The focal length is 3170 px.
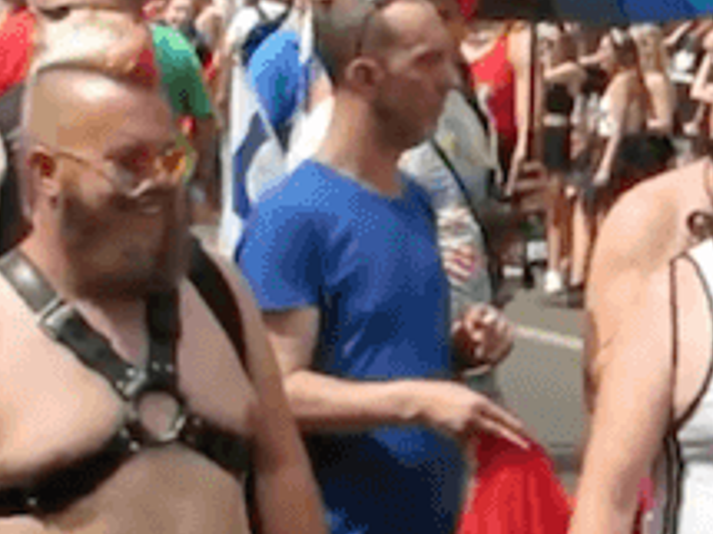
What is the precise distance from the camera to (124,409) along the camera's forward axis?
15.4ft

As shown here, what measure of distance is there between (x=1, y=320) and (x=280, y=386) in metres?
0.55

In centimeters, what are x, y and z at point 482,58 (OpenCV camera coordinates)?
(72, -120, 1822)

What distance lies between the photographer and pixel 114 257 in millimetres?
4727

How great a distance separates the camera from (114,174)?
472cm

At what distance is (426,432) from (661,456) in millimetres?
877

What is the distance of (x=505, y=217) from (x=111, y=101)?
2501mm

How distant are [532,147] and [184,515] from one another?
32.4 ft

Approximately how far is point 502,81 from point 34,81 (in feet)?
43.3

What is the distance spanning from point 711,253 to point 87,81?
1.06 m

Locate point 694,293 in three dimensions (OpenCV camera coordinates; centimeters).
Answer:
(54, 4, 501)

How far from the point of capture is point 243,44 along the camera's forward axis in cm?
1482

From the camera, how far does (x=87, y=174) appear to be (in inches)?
186

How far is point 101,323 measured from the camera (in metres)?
4.76

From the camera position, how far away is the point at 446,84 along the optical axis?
19.4ft

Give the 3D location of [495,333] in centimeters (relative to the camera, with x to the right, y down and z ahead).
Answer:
(26, 13, 598)

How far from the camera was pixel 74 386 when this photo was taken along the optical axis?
4.69m

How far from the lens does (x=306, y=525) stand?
509cm
